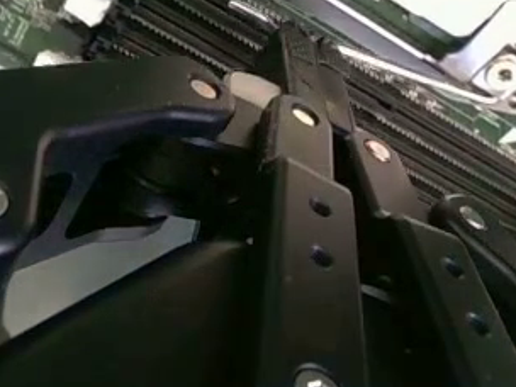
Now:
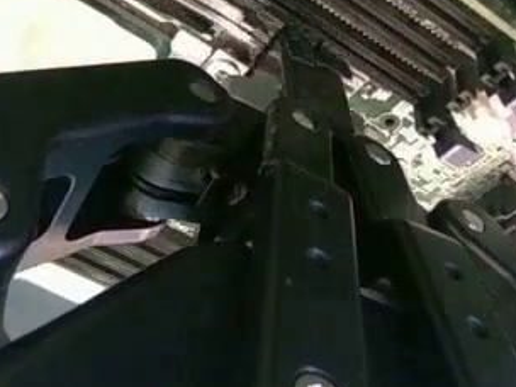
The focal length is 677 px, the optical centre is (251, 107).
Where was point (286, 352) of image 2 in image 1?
on the gripper
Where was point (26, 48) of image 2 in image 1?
out of view
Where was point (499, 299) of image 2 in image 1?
on the gripper
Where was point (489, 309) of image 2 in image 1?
on the gripper
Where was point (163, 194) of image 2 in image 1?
on the gripper
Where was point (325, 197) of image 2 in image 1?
on the gripper
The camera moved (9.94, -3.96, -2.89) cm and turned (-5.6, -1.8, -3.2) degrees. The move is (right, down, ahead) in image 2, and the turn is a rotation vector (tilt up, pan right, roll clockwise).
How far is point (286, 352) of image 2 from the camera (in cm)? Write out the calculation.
Same point in image 1: it moves with the camera, so can't triangulate
Depth by eye ≈ 6.6 cm
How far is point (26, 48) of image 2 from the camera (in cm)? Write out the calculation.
Same point in image 1: out of view, so can't triangulate
Depth by eye ≈ 16.3 cm
